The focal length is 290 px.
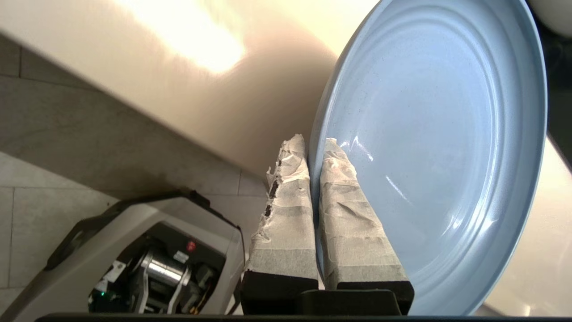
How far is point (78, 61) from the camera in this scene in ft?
0.572

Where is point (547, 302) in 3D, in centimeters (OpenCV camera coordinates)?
(51.4, 27.3, 56.9)

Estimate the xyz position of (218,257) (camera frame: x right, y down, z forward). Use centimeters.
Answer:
(-22.2, 30.2, 94.4)

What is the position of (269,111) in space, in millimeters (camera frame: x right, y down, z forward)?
(-14, -43, 235)

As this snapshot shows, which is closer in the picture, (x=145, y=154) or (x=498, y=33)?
(x=498, y=33)

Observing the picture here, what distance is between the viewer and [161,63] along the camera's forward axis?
194 millimetres

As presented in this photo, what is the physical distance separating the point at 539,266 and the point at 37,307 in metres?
1.116

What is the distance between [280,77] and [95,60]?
127 millimetres

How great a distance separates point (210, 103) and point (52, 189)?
0.968 m

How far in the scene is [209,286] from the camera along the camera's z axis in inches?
39.00

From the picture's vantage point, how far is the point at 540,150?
18.6cm

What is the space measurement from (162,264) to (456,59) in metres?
0.945

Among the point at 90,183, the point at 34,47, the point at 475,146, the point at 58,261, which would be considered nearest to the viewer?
the point at 34,47

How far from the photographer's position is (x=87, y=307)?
0.778 metres

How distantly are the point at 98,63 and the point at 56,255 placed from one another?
83.9cm

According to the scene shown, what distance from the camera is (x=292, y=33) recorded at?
23.1 cm

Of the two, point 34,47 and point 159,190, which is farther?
point 159,190

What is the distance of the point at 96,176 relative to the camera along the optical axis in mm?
944

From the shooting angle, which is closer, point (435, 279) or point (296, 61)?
point (435, 279)

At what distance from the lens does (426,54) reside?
162mm

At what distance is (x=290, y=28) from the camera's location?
0.230 m

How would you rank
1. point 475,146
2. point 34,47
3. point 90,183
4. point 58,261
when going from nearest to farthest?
point 34,47 < point 475,146 < point 58,261 < point 90,183

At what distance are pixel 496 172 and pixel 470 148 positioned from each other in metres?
0.028
